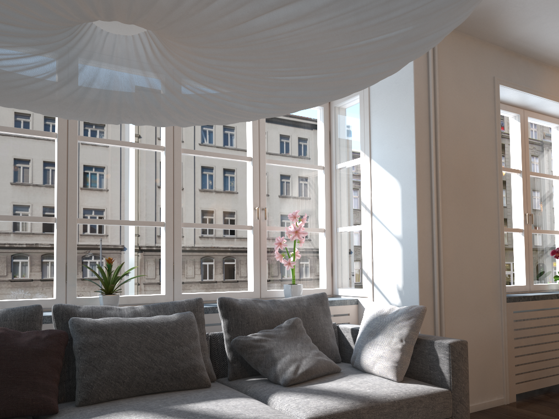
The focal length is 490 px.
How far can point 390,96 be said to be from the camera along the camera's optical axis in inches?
143

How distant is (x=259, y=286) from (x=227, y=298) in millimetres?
776

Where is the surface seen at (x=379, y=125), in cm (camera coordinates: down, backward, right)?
(-62, -371, 75)

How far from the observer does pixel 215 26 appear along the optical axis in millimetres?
820

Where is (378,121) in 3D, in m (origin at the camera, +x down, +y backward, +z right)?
(-0.65, -3.72, 0.74)

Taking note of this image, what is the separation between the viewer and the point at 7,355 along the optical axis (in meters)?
2.10

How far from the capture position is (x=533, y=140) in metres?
48.5

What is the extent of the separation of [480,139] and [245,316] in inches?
89.4

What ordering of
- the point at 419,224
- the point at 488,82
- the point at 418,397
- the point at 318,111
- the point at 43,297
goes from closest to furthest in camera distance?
the point at 418,397
the point at 419,224
the point at 488,82
the point at 318,111
the point at 43,297

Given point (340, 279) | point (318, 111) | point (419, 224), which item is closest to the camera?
point (419, 224)

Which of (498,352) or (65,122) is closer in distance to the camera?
(65,122)

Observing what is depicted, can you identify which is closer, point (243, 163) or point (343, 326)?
point (343, 326)

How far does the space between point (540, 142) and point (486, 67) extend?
5109 centimetres

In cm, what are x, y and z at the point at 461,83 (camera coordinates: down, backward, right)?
(-93, -371, 136)

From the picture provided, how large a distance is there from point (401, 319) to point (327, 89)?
192 centimetres

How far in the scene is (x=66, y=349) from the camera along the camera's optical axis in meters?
2.36

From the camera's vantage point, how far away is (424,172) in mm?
3403

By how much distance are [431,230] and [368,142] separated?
0.86 meters

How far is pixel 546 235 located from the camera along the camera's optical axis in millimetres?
47005

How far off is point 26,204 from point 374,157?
56.3 metres

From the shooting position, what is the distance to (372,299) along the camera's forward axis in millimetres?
3637

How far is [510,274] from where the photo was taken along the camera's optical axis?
4560 cm

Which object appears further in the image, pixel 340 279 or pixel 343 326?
pixel 340 279
